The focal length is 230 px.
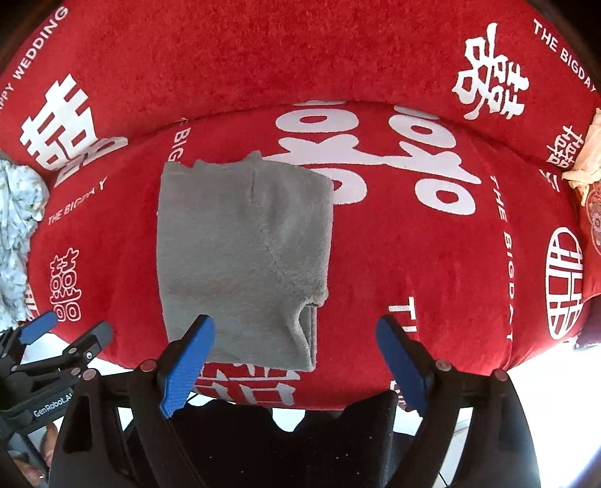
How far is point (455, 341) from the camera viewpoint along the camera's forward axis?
28.1 cm

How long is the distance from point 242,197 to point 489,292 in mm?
408

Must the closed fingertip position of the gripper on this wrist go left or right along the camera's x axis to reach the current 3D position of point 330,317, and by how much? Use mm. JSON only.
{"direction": "right", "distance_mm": 40}

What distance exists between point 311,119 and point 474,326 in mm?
438

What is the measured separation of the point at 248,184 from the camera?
0.28m

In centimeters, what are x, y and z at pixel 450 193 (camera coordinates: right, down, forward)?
(24.8, -10.0, 31.5)

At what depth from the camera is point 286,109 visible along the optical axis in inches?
14.20

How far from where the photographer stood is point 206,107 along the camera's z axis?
0.33 metres

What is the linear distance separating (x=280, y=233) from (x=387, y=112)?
311 millimetres

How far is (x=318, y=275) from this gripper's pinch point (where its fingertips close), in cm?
13.4

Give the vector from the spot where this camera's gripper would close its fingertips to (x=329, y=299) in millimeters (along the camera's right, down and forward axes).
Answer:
(39, 22, 168)

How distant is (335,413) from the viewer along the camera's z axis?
306 mm

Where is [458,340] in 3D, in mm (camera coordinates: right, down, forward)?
(246, 132, 281)

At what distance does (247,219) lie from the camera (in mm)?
272

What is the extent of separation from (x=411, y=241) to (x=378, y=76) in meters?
0.25

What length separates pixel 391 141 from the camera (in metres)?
0.34

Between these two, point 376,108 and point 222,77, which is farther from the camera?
point 376,108

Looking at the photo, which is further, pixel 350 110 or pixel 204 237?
pixel 350 110

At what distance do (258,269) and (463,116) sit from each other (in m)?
0.44

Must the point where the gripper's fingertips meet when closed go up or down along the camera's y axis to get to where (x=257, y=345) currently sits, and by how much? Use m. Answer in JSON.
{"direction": "down", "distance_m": 0.068}

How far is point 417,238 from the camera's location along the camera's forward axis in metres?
0.30

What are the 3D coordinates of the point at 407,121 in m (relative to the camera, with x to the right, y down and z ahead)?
(0.199, -0.244, 0.344)

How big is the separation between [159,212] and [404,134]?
1.342 ft

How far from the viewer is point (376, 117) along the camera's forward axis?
0.35 m

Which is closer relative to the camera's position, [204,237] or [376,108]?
[204,237]
